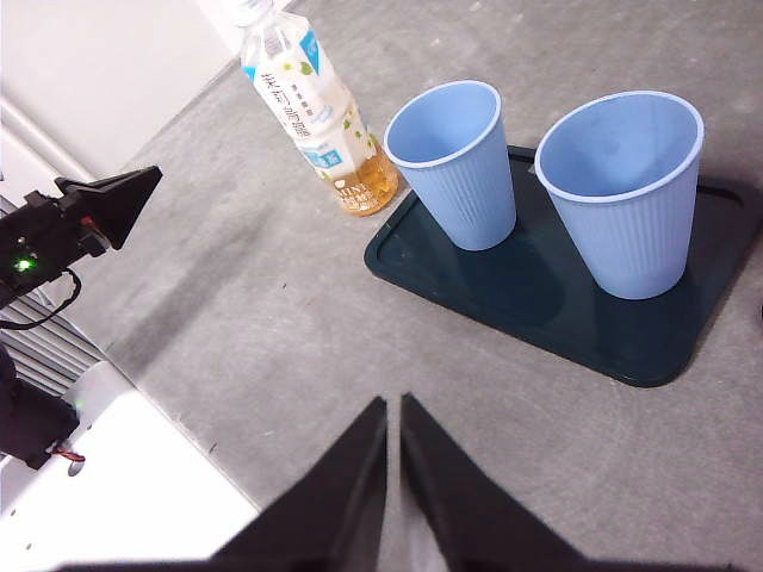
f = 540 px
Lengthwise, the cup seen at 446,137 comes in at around 12.0 centimetres.
